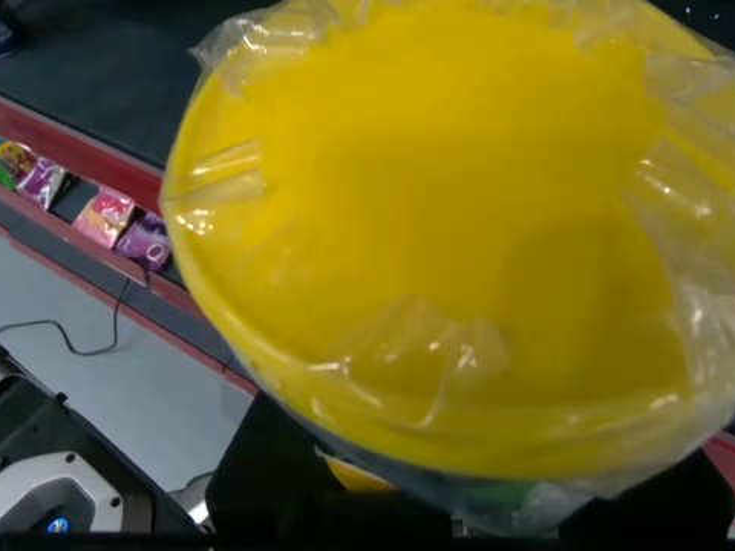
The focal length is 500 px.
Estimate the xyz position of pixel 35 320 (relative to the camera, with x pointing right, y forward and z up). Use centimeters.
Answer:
(-95.1, 151.2, -13.1)

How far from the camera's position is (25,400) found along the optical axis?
47.0cm

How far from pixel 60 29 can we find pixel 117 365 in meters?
1.049

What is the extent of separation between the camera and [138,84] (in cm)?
48.8

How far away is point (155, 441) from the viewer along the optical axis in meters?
1.299

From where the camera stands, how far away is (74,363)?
1437 mm

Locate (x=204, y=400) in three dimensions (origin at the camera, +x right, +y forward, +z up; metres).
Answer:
(-0.410, 1.303, -0.317)

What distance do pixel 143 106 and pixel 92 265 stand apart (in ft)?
3.747

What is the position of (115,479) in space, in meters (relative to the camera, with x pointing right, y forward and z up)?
(-0.205, 0.425, -0.167)

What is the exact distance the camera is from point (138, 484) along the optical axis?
424 millimetres

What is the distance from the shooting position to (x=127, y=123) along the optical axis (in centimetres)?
46.1

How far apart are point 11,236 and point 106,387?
0.581 metres

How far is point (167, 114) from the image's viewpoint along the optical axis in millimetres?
461

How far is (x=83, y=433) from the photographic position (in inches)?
17.81

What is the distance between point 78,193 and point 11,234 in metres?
0.754

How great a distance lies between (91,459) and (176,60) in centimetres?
37.2

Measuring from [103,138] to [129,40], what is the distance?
0.138 m

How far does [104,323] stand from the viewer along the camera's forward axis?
4.801ft
